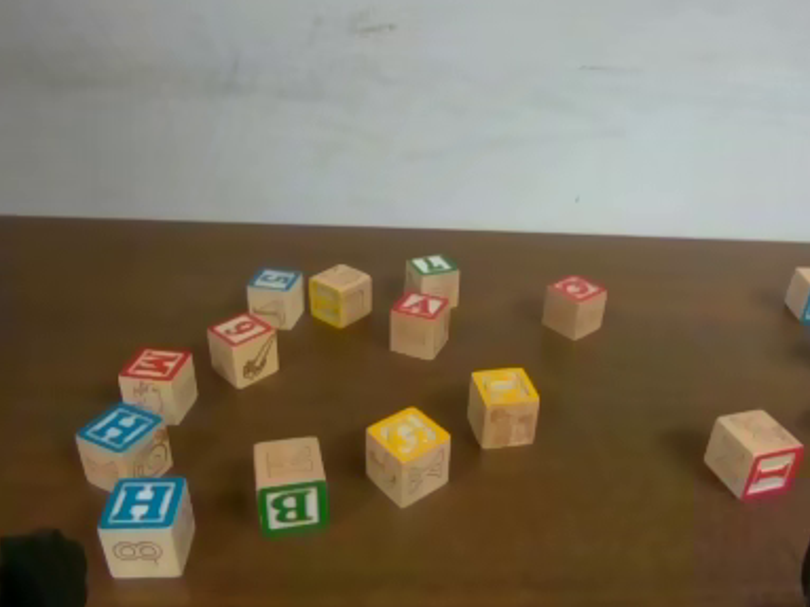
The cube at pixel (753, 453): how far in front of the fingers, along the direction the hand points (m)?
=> 0.198 meters or so.
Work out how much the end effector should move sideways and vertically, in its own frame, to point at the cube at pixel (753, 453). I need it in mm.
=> In the gripper's own frame, pointing the fingers straight at the cube at pixel (753, 453) calls for a shift of 160 millimeters to the right and 132 millimeters down.
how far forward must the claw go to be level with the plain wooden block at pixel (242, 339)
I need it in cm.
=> 28.4 centimeters more.
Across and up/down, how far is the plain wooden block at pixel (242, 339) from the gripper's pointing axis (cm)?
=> The alignment correction needed for the plain wooden block at pixel (242, 339) in the gripper frame is 10.6 centimeters to the left and 11.6 centimeters down.
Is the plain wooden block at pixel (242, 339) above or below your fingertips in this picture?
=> The plain wooden block at pixel (242, 339) appears above the fingertips in the picture.
